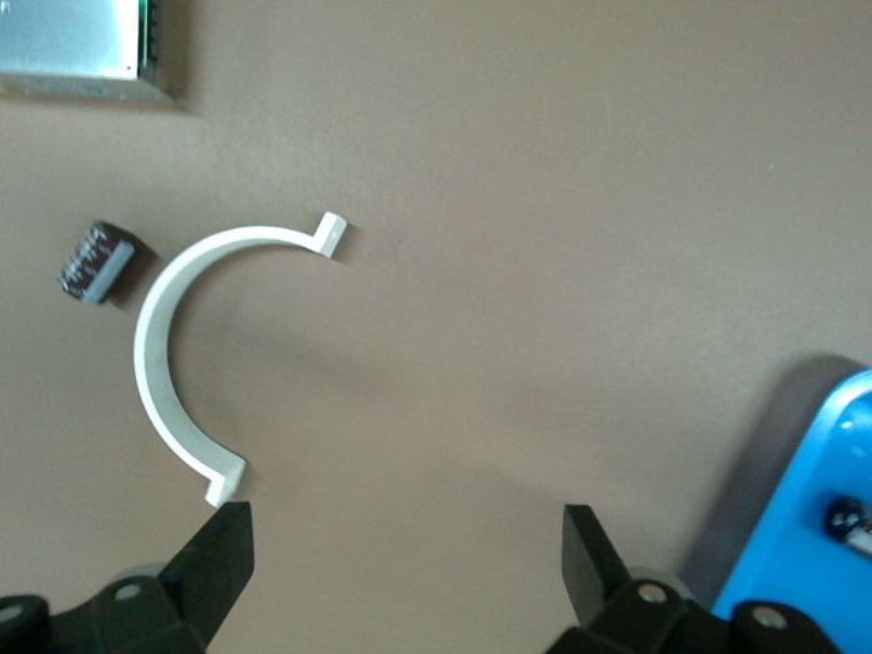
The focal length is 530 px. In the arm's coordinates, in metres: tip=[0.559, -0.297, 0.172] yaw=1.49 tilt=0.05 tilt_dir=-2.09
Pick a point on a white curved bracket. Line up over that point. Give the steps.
White curved bracket: pixel (153, 354)
Where the gripper would land: (438, 410)
Gap right in the picture ~ -0.182 m
Gap up in the picture ~ 0.041 m
Picture right, in the arm's axes = (cos(yaw), sin(yaw)) = (cos(1.49), sin(1.49)) = (0.081, 0.997)
Picture up, in the arm's axes = (-sin(yaw), cos(yaw)) = (-0.997, 0.081)
Move = gap right * picture right + gap up * picture up = -0.182 * (0.081, 0.997) + 0.041 * (-0.997, 0.081) = (-0.056, -0.178) m
New position = tip + move = (0.559, -0.297) + (-0.056, -0.178) = (0.503, -0.475) m
Distance to move = sqrt((-0.056)**2 + (-0.178)**2) = 0.187 m
Lined up before the move (within 0.02 m)? 0.187 >= 0.02, so no
